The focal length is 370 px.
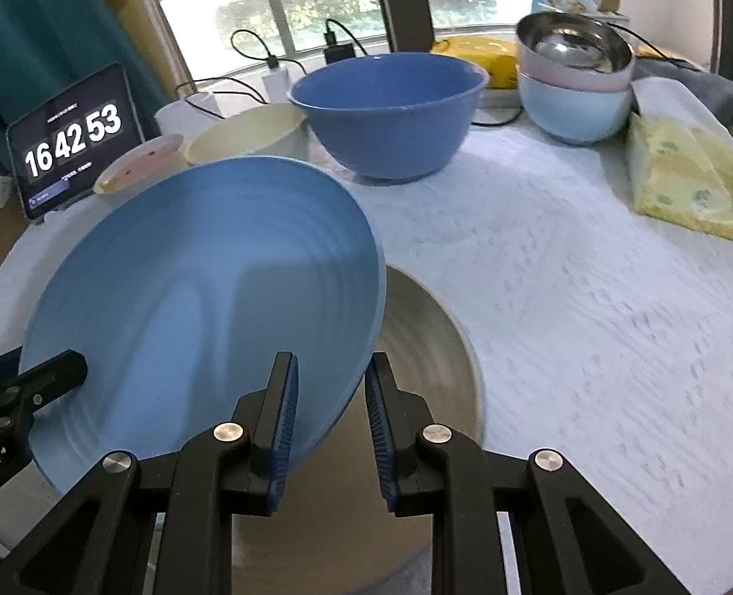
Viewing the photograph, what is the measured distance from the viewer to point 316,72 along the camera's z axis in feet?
0.98

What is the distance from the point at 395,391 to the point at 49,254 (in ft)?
1.60

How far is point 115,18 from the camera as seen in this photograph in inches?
12.10

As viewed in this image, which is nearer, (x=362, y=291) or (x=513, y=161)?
(x=362, y=291)

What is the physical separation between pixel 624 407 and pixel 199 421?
20.1 centimetres

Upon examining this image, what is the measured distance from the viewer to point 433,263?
238 mm

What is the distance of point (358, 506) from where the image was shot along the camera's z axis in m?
0.15

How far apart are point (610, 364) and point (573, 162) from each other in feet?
0.65

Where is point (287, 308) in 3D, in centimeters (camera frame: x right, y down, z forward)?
(-3.5, 0.5, 16.4)

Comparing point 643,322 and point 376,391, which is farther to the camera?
point 643,322

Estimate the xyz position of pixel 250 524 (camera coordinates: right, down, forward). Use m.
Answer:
(-0.051, 0.109, 0.146)

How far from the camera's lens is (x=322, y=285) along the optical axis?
16.2cm

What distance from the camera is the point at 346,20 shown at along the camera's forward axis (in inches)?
60.68

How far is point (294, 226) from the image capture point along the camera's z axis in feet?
0.59

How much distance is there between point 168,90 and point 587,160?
550 mm

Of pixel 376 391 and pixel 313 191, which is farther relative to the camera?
pixel 313 191

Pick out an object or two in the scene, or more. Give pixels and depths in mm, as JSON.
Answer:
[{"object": "beige plate", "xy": [425, 353], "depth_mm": 183}]

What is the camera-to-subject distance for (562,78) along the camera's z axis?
23.4 centimetres
